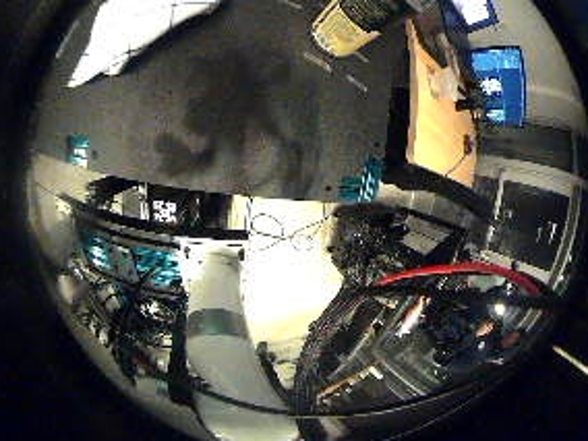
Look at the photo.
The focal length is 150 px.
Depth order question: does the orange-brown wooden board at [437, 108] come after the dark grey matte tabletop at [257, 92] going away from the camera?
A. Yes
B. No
A.
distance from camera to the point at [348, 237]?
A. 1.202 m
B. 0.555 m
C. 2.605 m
A.
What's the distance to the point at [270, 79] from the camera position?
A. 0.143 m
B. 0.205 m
A.
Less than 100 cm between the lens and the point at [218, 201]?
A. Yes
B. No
A.
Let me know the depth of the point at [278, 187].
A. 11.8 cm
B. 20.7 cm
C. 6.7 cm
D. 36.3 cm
B.
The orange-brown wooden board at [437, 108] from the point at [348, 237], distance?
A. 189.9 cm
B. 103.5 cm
B.
